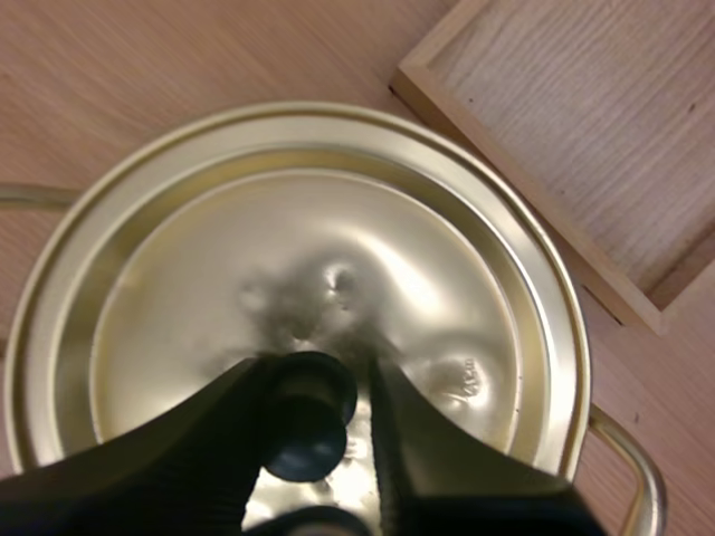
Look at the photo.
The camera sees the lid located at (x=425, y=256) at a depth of 14 cm.
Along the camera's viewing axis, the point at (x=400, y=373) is 12 cm out.
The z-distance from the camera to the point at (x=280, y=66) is 19 cm.
